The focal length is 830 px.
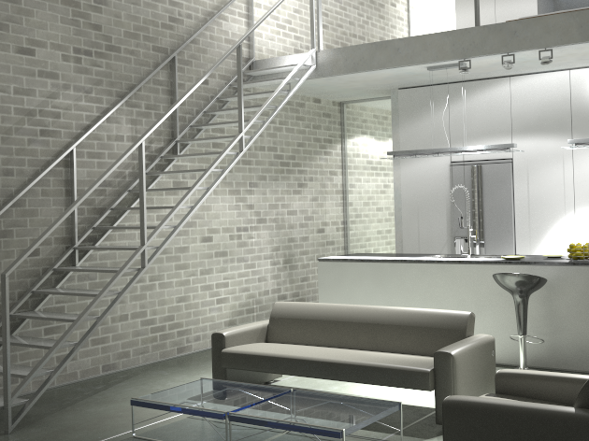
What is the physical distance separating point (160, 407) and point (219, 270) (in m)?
3.86

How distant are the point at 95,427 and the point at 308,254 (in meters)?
5.32

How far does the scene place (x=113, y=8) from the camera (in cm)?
795

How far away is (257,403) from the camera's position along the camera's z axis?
18.1 ft

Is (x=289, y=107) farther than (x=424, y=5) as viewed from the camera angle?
No

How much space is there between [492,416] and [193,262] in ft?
17.1

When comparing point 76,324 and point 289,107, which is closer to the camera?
point 76,324

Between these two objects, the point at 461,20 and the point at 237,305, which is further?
the point at 461,20

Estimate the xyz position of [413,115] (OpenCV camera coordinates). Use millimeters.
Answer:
(1483, -1313, 10367)

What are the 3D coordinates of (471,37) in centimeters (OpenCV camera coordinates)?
(178, -184, 837)

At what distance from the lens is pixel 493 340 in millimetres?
6318

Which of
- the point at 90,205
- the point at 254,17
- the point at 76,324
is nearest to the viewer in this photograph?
the point at 76,324

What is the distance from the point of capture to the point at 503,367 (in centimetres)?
782

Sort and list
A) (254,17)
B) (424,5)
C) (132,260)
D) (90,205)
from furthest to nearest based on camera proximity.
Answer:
(424,5)
(254,17)
(90,205)
(132,260)

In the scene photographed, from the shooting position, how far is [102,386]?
732 centimetres

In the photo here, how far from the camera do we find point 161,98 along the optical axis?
851 centimetres

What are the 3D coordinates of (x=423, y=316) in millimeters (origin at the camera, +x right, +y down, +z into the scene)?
(995, 741, 6520)

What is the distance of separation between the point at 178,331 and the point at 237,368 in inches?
88.3

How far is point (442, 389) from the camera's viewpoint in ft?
18.8

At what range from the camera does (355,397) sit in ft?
18.3

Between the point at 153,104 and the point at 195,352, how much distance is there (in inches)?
106

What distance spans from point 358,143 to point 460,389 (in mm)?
6207

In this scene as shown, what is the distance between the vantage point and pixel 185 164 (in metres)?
8.83
